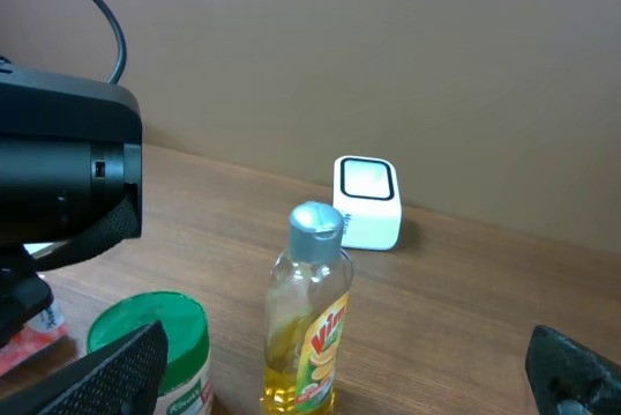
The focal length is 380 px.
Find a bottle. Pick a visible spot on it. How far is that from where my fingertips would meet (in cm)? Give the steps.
Where the fingertips would meet: pixel (346, 343), depth: about 9.5 cm
Bottle: pixel (313, 269), depth: about 21.0 cm
Ahead = object depth - fingertip depth = 21.0 - 9.5 = 11.5 cm
Right of the fingertips: about -1.9 cm
Down from the fingertips: about 0.1 cm
Distance = sqrt(ahead^2 + right^2 + down^2) = sqrt(11.5^2 + (-1.9)^2 + 0.1^2) = 11.7 cm
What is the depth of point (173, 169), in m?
0.65
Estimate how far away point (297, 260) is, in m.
0.21
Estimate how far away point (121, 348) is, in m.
0.08
